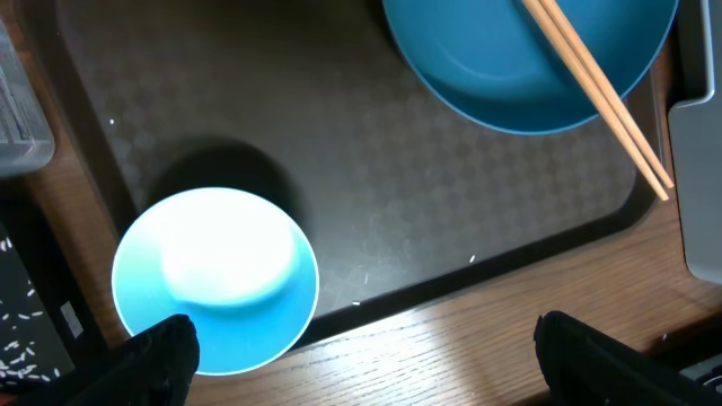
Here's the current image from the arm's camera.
Prompt: Which vertical edge of the frame is not the closest one to the light-blue cup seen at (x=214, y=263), left or right?
A. left
B. right
Response: B

Prompt: Which of the gripper's sides, right or left, faces away from the light-blue cup from the wrist camera's view?
A. right
B. left
Response: A

